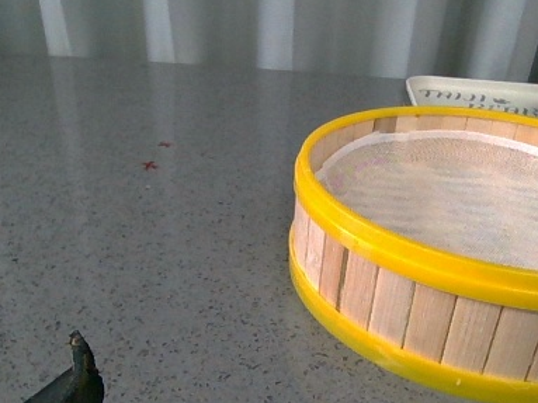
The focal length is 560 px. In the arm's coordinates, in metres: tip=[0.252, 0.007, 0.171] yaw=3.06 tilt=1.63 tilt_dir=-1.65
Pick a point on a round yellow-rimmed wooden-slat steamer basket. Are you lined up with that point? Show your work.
Round yellow-rimmed wooden-slat steamer basket: pixel (485, 330)
Going straight down, the gripper lands: below the image
Gap right in the image ≈ 0.076 m
Gap up in the image ≈ 0.110 m
Image right, in the arm's axes = (cos(yaw), sin(yaw)) = (cos(3.06), sin(3.06)) = (-0.997, 0.082)
Image up, in the arm's axes = (-sin(yaw), cos(yaw)) = (-0.082, -0.997)
Move = gap right * image right + gap up * image up = 0.076 * (-0.997, 0.082) + 0.110 * (-0.082, -0.997) = (-0.085, -0.103) m
Target = tip + move = (0.252, 0.007) + (-0.085, -0.103) = (0.167, -0.096) m
Distance to move = sqrt((-0.085)^2 + (-0.103)^2) = 0.134 m
Lined up (within 0.02 m)? 0.134 >= 0.02, so no
